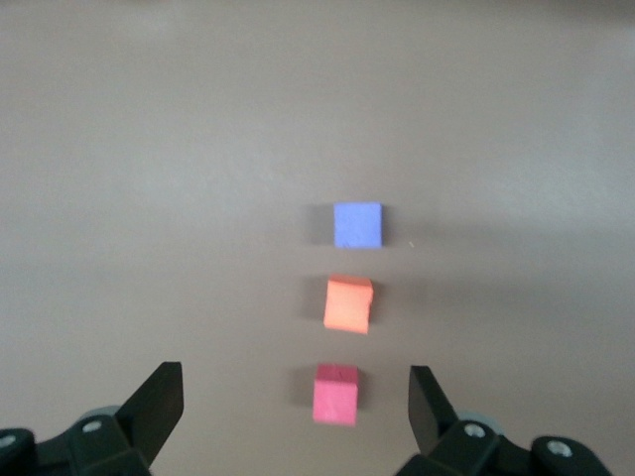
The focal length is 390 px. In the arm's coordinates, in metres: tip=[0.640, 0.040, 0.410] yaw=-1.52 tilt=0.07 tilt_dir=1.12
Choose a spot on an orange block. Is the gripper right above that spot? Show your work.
Orange block: at (349, 293)
Spot straight below the gripper: (331, 268)
Offset right in the image ≈ 0.026 m
Offset up in the image ≈ -0.028 m
Image right, in the arm's axes = (cos(yaw), sin(yaw)) = (cos(-1.52), sin(-1.52)) = (0.051, -0.999)
Image up, in the arm's axes = (-sin(yaw), cos(yaw)) = (0.999, 0.051)
Move = offset right · image right + offset up · image up = 0.026 · (0.051, -0.999) + (-0.028) · (0.999, 0.051) = (-0.027, -0.027) m
New position = tip + move = (0.640, 0.040) + (-0.027, -0.027) = (0.613, 0.013) m
Length of the move = √((-0.027)² + (-0.027)²) = 0.038 m
Lined up (within 0.02 m)? 0.038 ≥ 0.02, so no
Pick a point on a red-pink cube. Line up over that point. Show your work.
Red-pink cube: at (335, 381)
Spot straight below the gripper: (331, 268)
Offset right in the image ≈ 0.004 m
Offset up in the image ≈ -0.155 m
Image right, in the arm's axes = (cos(yaw), sin(yaw)) = (cos(-1.52), sin(-1.52)) = (0.051, -0.999)
Image up, in the arm's axes = (-sin(yaw), cos(yaw)) = (0.999, 0.051)
Move = offset right · image right + offset up · image up = 0.004 · (0.051, -0.999) + (-0.155) · (0.999, 0.051) = (-0.155, -0.012) m
New position = tip + move = (0.640, 0.040) + (-0.155, -0.012) = (0.485, 0.028) m
Length of the move = √((-0.155)² + (-0.012)²) = 0.155 m
Lined up before moving (within 0.02 m)? 0.155 ≥ 0.02, so no
